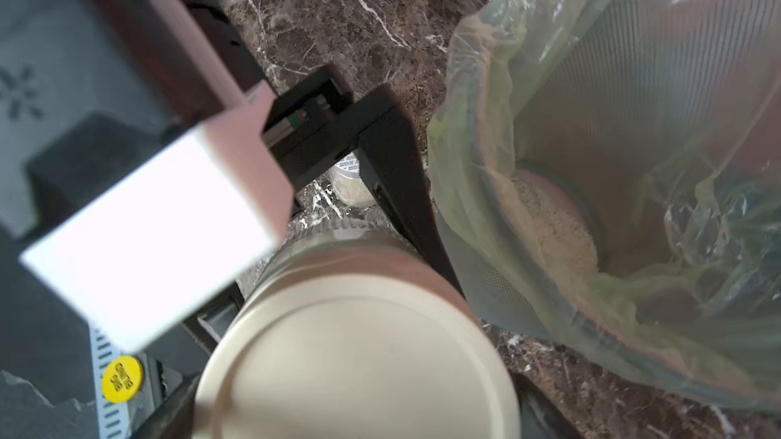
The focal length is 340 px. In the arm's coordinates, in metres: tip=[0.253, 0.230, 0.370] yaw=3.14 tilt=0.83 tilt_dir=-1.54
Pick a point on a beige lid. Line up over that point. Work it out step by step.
Beige lid: pixel (352, 389)
Where the gripper would land: (352, 390)
Error right in the image ≈ 0.000 m
Error up in the image ≈ 0.002 m
Image right, in the arm's axes = (cos(yaw), sin(yaw)) = (cos(3.14), sin(3.14)) = (-1.000, 0.002)
Image up, in the arm's axes = (-sin(yaw), cos(yaw)) = (-0.002, -1.000)
Move = error right × image right + error up × image up = 0.000 × (-1.000, 0.002) + 0.002 × (-0.002, -1.000) = (0.000, -0.002) m
New position = tip + move = (0.253, 0.230) + (0.000, -0.002) = (0.253, 0.228) m
Length of the move = √(0.000² + (-0.002)²) = 0.002 m
Lined up before moving (within 0.02 m)? 0.002 < 0.02, so yes
